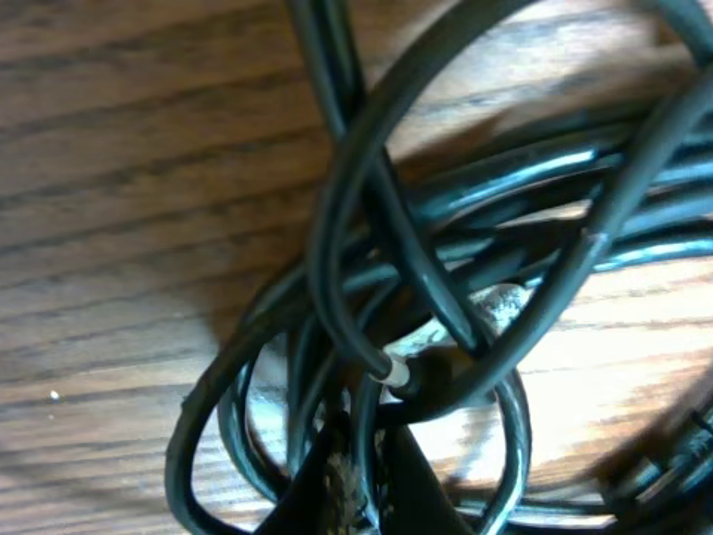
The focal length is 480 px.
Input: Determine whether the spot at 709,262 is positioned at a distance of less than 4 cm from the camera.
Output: No
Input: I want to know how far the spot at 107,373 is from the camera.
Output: 8.8 cm
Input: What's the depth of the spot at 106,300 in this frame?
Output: 7.9 cm
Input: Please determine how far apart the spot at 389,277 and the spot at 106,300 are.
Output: 4.6 cm
